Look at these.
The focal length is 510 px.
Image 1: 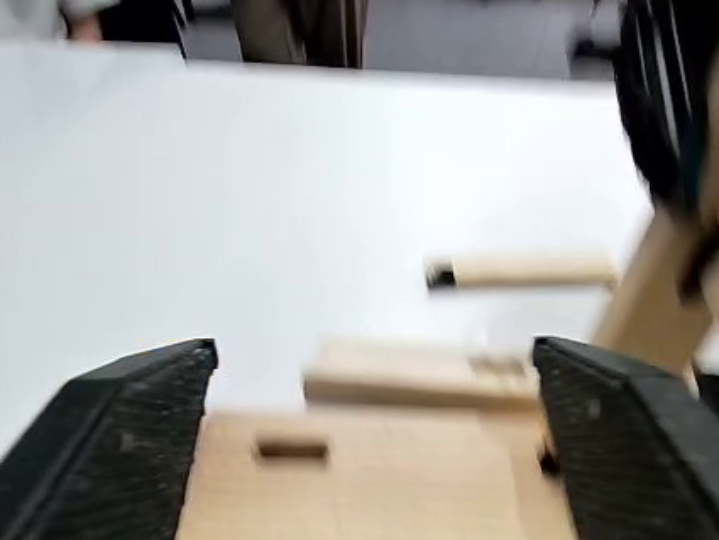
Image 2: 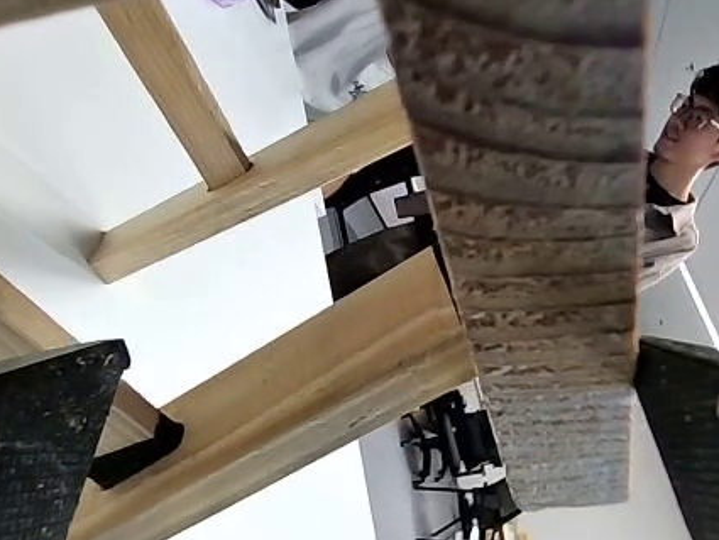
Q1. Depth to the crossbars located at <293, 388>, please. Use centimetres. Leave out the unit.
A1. 12.3

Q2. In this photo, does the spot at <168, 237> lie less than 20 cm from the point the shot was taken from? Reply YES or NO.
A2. NO

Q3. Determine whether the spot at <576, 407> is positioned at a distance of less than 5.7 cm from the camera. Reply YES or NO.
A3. NO

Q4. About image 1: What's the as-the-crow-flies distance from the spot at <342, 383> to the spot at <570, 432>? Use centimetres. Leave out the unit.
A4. 19.6

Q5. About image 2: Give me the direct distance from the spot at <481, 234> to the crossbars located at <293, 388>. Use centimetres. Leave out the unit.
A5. 7.1

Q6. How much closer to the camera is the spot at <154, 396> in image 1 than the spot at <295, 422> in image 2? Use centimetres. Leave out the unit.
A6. 4.1

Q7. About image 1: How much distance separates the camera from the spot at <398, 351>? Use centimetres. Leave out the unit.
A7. 29.3

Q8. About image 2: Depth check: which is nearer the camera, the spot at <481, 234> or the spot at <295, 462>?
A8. spot at <481, 234>

